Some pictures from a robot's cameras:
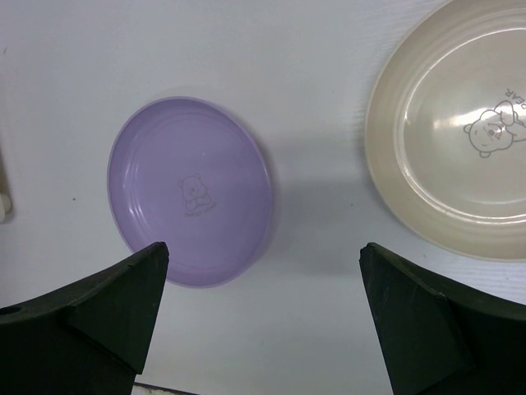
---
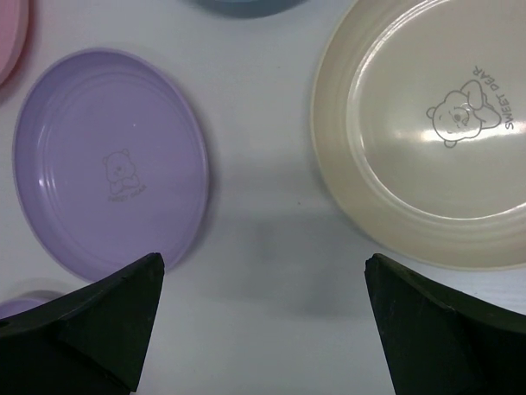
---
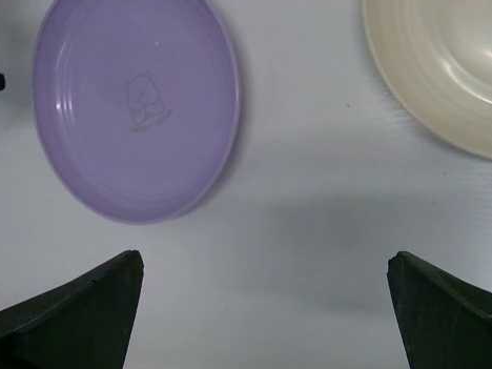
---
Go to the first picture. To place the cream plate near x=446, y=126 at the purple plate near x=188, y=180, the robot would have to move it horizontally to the left in the image.
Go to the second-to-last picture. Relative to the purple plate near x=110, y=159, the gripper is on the right.
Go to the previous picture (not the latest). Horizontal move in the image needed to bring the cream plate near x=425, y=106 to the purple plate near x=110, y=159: left.
